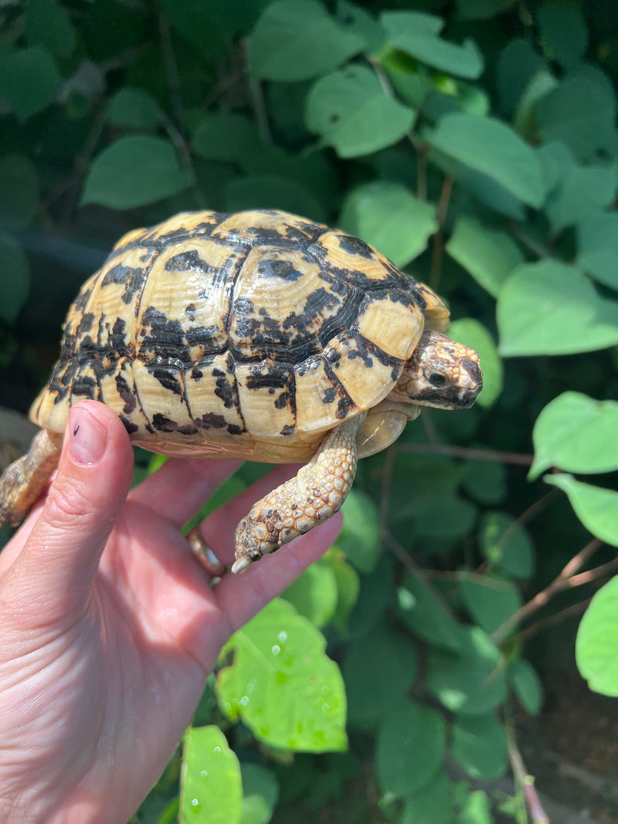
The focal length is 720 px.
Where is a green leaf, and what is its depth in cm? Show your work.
Location: (284, 683)
Edge pixels: (253, 619), (320, 751)
Apparent span = √((320 - 253)² + (751 - 619)²) = 148 px
Actual span ≈ 6.0 cm
Depth = focal length × actual span / apparent span = 720 × 6.0 / 148 = 29.2 cm
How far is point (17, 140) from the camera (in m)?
0.405
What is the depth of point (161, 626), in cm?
33.0
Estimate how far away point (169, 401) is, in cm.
28.4
